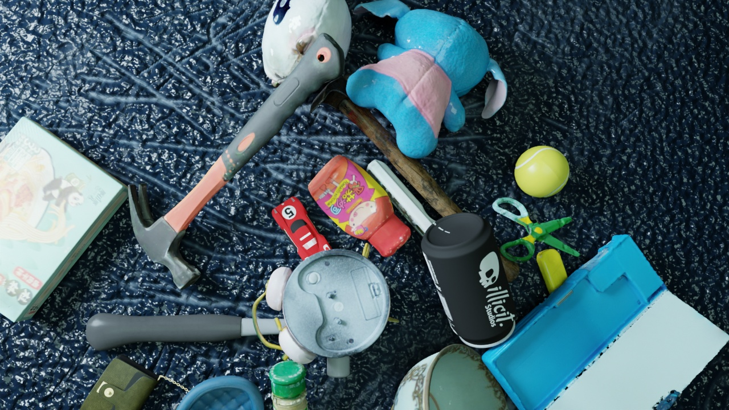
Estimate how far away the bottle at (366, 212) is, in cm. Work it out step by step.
Edge pixels: (322, 168), (401, 246)
Physical span ≈ 13.7 cm
Apparent span = √((401 - 322)² + (246 - 168)²) = 111 px
Focal length ≈ 520 px
Depth = focal length × physical span / apparent span = 520 × 13.7 / 111 = 64.2 cm
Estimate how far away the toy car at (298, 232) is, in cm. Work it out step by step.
Edge pixels: (282, 202), (316, 252)
Physical span ≈ 7.5 cm
Apparent span = √((316 - 282)² + (252 - 202)²) = 60 px
Depth = focal length × physical span / apparent span = 520 × 7.5 / 60 = 65.0 cm
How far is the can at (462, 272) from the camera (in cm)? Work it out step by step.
Edge pixels: (448, 215), (493, 346)
Physical span ≈ 16.0 cm
Apparent span = √((493 - 448)² + (346 - 215)²) = 139 px
Depth = focal length × physical span / apparent span = 520 × 16.0 / 139 = 59.9 cm
